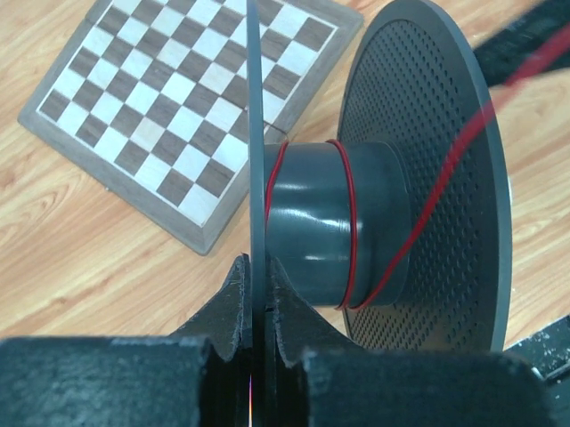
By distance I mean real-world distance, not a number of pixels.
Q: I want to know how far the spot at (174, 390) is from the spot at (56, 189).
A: Best guess: 47.7 cm.
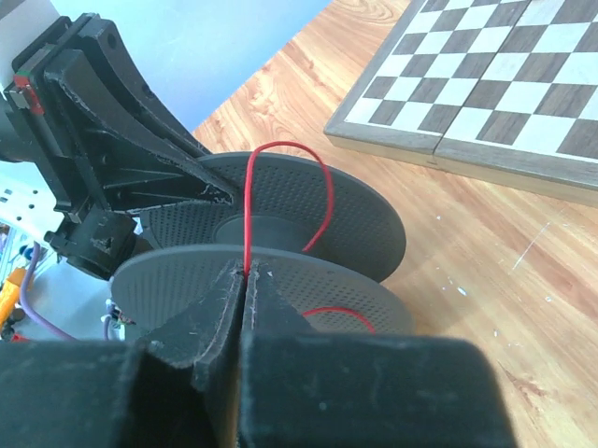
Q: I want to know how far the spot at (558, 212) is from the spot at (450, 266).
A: Best guess: 8.2 cm.
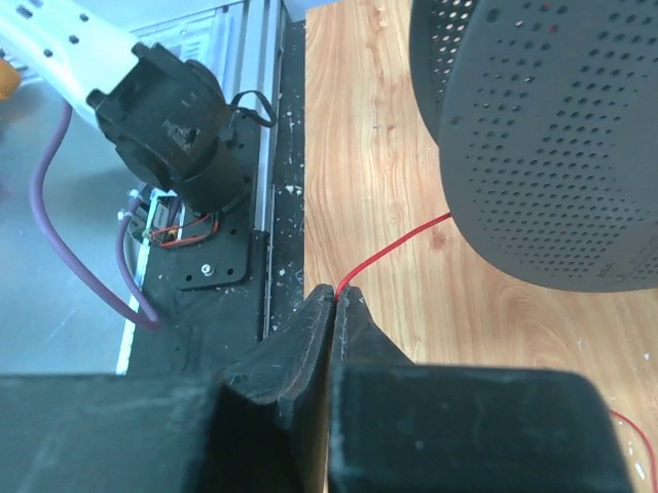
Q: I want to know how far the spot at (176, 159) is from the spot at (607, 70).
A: Best guess: 27.5 cm.
